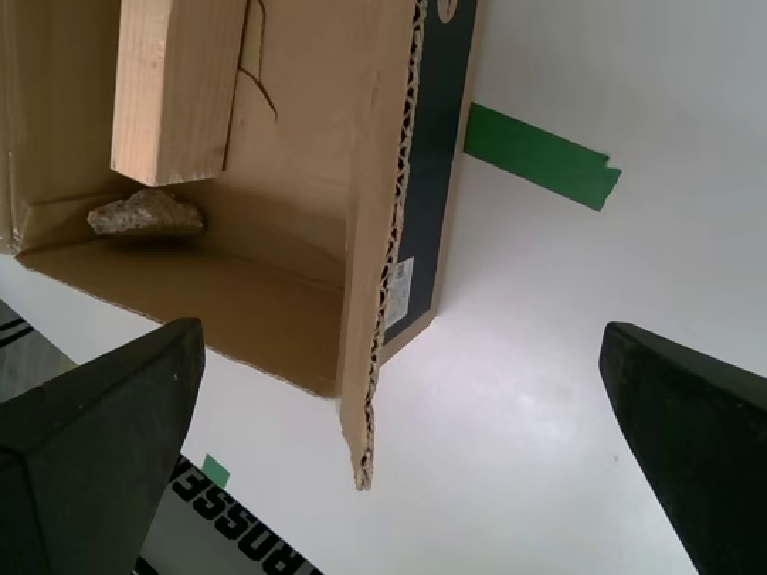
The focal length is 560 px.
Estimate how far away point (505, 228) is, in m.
0.288
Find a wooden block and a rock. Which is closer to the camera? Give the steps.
Wooden block: at (183, 3), depth ≈ 28.3 cm
Rock: at (152, 213), depth ≈ 34.4 cm
Depths: 28.3 < 34.4
Closer to the camera: wooden block
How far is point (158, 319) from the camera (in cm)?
27.5
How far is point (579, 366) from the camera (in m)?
0.285
